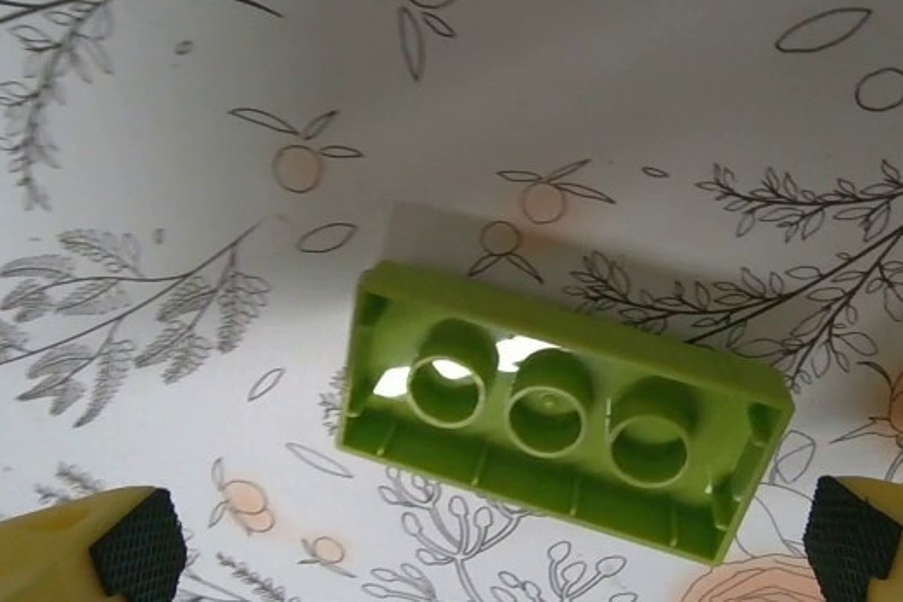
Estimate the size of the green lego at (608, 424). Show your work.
True span ~ 6.4 cm
Opposite edges: (350, 345), (761, 472)
Span in the image = sqrt((761 - 350)**2 + (472 - 345)**2) = 430 px
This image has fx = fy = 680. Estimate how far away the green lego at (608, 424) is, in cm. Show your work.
Distance from the camera = focal length * true span / span in the image = 680 * 6.4 / 430 = 10.1 cm
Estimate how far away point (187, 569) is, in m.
0.152
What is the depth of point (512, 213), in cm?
10.4
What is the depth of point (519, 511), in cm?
12.5
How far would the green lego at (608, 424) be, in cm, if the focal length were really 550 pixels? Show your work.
Distance from the camera = focal length * true span / span in the image = 550 * 6.4 / 430 = 8.2 cm
